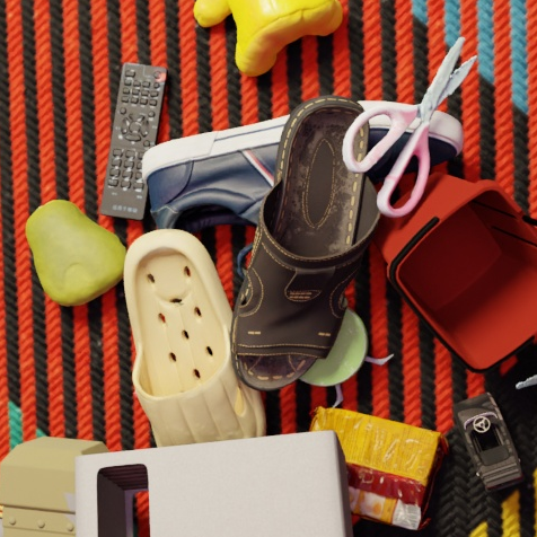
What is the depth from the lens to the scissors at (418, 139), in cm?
85.5
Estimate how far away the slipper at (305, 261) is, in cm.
88.0
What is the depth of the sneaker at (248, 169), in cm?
94.4
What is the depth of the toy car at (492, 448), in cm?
94.1
